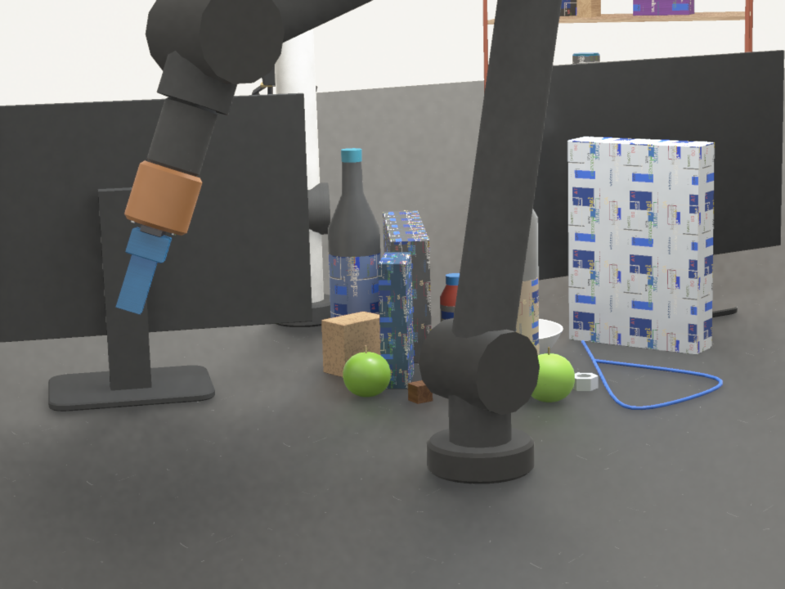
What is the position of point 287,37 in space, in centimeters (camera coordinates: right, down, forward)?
(-10.1, -24.8, 161.8)

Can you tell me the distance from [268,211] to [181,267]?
140 millimetres

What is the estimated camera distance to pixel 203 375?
2327mm

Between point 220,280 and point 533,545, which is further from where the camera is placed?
point 220,280

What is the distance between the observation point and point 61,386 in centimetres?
228.5

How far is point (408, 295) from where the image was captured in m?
2.266

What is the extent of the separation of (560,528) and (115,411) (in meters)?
0.729

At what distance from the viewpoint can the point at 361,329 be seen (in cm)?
233.6

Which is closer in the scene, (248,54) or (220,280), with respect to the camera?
(248,54)

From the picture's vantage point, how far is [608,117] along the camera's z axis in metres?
2.581

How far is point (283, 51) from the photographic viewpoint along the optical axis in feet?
8.666

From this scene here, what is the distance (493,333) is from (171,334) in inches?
36.33

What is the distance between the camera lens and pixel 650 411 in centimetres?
211.8

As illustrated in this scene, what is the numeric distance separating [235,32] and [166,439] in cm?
67.0

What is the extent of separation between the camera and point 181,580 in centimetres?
158.4

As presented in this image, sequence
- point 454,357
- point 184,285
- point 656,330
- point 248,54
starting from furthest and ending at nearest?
point 656,330, point 184,285, point 454,357, point 248,54

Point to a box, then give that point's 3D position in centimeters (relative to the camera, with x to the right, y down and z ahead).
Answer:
[348,339], at (-6.1, 6.3, 232.4)

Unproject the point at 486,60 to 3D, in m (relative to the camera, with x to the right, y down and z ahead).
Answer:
(0.221, -0.552, 3.962)
